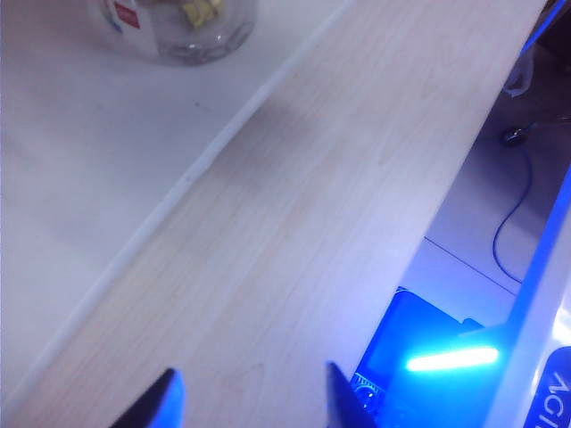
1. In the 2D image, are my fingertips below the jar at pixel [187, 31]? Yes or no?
yes
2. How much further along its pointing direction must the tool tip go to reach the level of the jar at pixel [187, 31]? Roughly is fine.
approximately 0.22m
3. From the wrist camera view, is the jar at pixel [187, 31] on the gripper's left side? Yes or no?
yes
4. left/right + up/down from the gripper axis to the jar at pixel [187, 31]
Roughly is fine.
left by 0.06m, up by 0.06m
